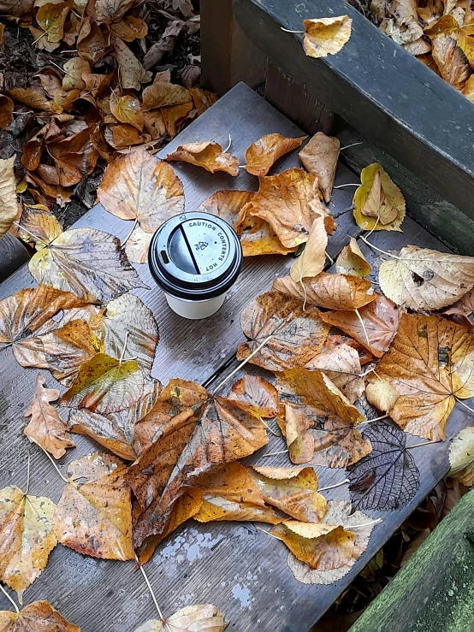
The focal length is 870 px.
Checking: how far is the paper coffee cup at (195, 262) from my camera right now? 81 cm.
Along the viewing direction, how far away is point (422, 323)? 88 cm.
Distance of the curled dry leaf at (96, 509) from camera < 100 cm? Yes.
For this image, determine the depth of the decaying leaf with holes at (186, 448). 82 cm.
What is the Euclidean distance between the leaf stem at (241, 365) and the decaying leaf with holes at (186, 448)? 10 cm.
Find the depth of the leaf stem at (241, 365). 86 cm.
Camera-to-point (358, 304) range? 86 cm.
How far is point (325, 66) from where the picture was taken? 86 cm.
